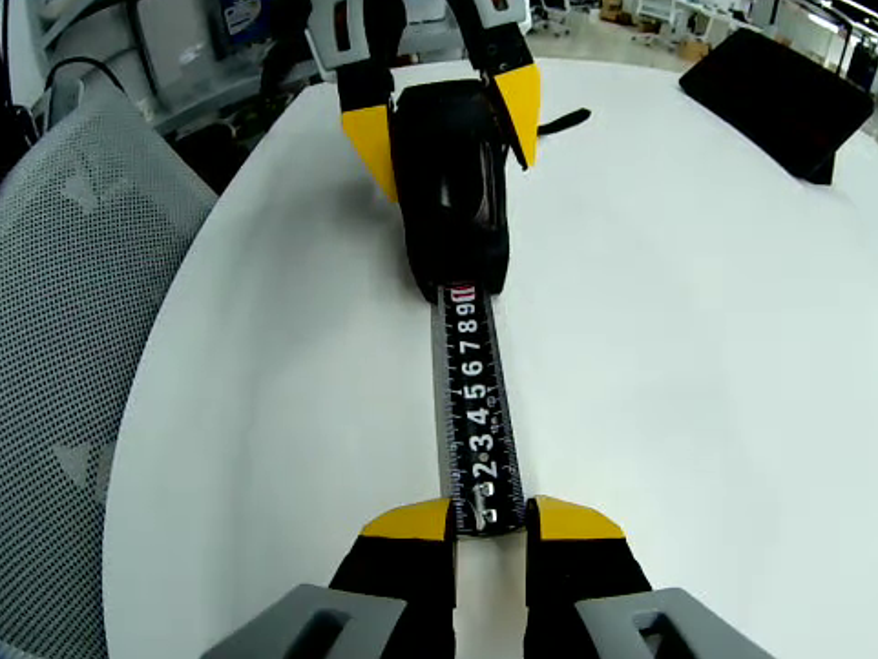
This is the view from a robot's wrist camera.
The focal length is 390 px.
From the image, the width of the tape measure at pixel (486, 493) is estimated at 1 inch.
